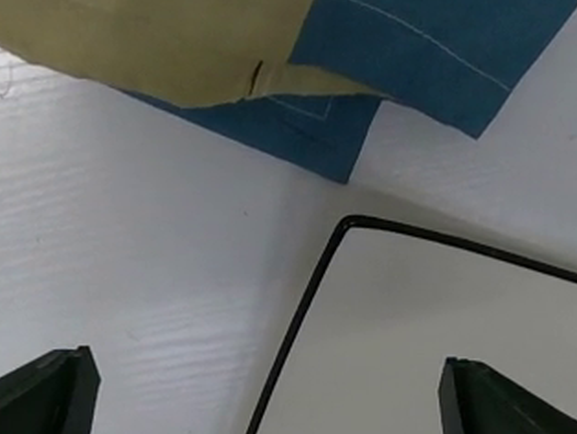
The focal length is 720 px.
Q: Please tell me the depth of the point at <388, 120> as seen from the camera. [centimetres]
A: 27.9 centimetres
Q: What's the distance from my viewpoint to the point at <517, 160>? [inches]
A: 11.6 inches
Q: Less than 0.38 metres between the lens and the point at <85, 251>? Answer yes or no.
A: yes
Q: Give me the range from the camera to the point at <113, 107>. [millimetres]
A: 265 millimetres
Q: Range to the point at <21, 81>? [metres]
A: 0.257 metres
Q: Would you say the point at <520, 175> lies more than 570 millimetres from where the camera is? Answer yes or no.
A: no
